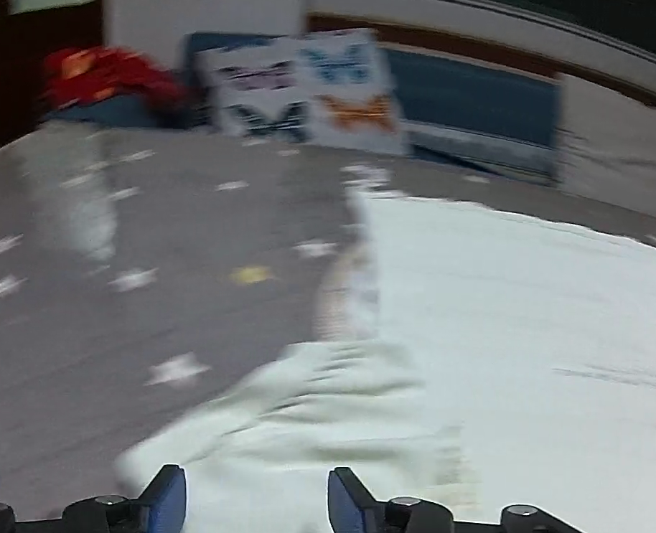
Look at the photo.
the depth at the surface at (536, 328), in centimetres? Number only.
33.7

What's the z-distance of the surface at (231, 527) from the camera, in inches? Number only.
6.6

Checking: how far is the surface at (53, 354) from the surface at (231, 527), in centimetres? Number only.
15.1

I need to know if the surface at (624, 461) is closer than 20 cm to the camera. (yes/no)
no

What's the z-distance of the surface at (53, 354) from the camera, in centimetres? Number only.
25.6

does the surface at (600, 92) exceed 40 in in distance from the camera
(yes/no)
yes

